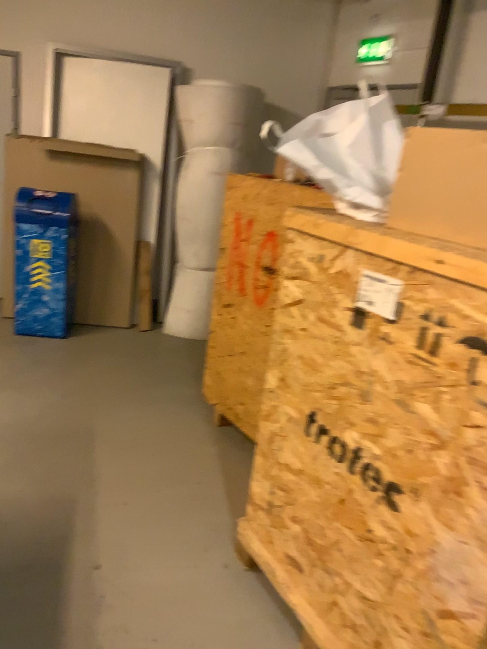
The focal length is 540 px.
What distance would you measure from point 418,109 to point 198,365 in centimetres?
238

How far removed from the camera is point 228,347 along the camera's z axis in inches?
114

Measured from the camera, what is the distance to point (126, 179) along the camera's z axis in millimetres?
4297

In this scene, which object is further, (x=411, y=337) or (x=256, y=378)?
(x=256, y=378)

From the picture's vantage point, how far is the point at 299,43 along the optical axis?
4586 millimetres

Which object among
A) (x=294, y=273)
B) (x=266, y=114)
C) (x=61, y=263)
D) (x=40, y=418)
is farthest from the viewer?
(x=266, y=114)

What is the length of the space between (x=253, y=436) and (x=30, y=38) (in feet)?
11.9

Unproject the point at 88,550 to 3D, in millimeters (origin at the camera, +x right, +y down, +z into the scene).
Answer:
(-587, 889, 2059)

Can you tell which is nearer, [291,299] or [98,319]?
[291,299]

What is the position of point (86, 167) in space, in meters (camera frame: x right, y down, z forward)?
(-1.23, -1.18, 4.25)

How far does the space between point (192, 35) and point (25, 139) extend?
62.8 inches

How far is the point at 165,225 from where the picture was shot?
15.2 feet

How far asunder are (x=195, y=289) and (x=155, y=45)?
2.00 metres

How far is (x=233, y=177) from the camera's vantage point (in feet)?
9.25

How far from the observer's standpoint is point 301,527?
175cm

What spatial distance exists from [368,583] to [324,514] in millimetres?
225

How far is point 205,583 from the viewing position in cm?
198

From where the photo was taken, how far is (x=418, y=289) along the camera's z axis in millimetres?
1301

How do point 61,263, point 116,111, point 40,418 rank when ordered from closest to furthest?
1. point 40,418
2. point 61,263
3. point 116,111

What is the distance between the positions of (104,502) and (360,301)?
60.3 inches

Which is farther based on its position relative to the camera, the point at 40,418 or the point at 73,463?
the point at 40,418

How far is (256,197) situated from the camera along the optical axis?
264cm

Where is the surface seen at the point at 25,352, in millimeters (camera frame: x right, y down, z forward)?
(-1522, 245, 3779)
